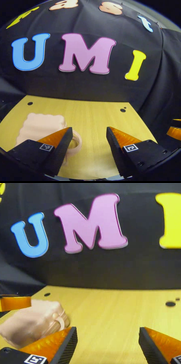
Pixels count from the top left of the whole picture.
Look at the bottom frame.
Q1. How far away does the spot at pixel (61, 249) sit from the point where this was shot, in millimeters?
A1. 746

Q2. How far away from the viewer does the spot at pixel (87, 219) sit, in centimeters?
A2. 59.9

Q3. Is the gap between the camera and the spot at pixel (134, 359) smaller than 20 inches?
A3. Yep

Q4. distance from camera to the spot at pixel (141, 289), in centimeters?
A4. 70.4

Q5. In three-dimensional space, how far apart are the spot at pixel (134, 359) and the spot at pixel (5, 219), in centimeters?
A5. 122.5

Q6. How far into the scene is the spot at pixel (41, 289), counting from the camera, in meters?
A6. 1.045

